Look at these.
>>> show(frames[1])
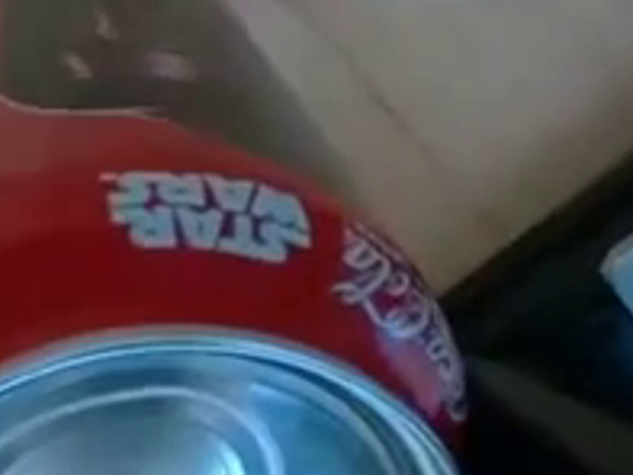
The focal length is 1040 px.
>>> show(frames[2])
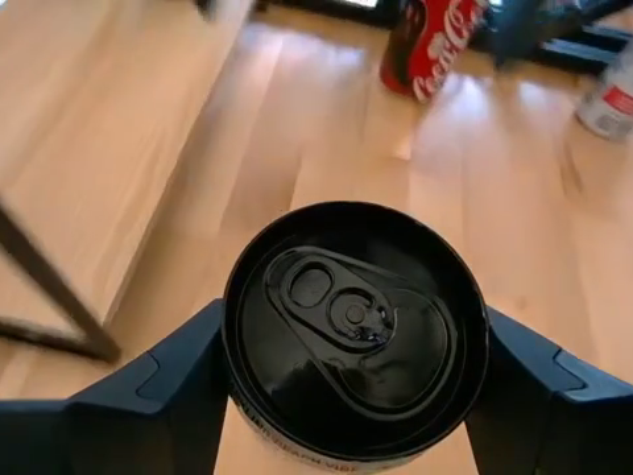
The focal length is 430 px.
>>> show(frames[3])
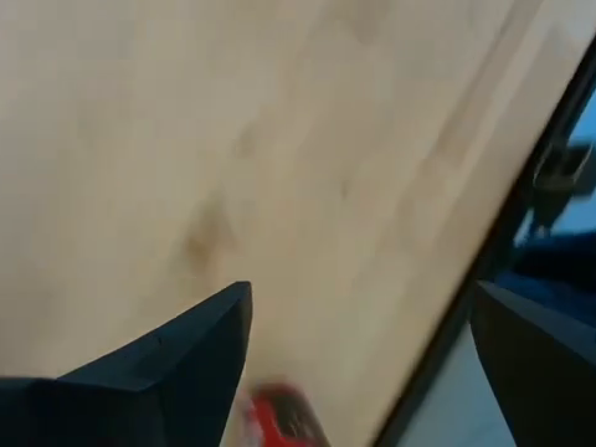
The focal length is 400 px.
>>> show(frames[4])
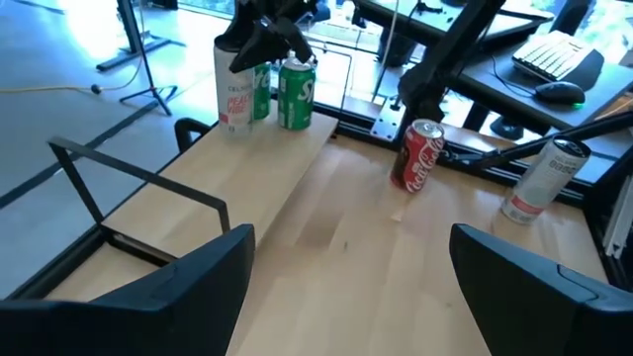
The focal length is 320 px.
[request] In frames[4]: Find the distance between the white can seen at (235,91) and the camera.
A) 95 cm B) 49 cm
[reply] B
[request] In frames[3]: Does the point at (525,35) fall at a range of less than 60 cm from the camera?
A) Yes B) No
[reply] A
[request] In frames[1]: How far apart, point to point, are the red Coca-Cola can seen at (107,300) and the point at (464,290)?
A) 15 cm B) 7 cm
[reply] A
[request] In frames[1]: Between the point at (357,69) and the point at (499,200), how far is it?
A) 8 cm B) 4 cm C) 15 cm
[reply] B
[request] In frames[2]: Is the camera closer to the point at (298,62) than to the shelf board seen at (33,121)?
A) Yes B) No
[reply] B
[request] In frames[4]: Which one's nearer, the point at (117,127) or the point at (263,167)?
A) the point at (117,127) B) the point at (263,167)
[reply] B
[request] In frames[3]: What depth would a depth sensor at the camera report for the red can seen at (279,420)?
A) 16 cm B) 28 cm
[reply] B
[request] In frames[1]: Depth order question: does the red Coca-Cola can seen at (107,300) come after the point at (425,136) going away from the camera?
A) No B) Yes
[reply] A
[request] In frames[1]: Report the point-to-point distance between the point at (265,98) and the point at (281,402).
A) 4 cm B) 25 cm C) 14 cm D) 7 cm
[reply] A
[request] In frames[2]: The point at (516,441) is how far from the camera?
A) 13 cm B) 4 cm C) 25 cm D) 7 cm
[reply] D
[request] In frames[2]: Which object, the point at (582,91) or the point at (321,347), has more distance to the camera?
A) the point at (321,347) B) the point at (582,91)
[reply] B
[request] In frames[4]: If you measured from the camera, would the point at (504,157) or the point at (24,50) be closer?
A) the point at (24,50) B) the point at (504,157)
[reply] B
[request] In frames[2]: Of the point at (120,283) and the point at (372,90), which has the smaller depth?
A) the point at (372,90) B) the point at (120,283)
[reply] B
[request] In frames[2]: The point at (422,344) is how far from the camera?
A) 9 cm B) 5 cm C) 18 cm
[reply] A
